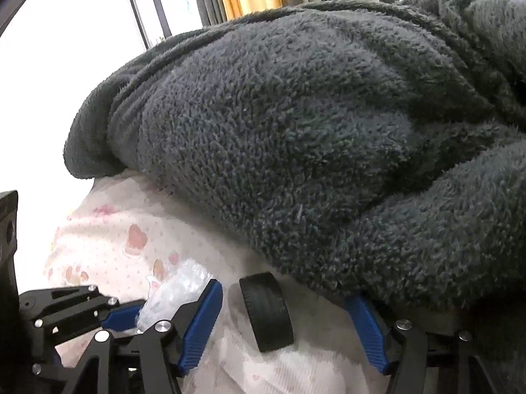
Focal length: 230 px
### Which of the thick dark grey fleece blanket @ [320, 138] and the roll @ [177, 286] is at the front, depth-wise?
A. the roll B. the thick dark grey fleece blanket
B.

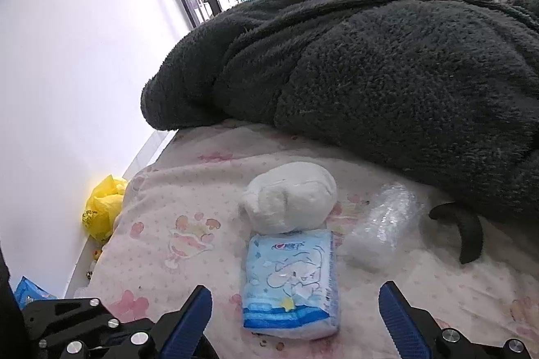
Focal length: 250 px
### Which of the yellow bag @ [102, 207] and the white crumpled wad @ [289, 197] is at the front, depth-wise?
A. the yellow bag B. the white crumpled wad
B.

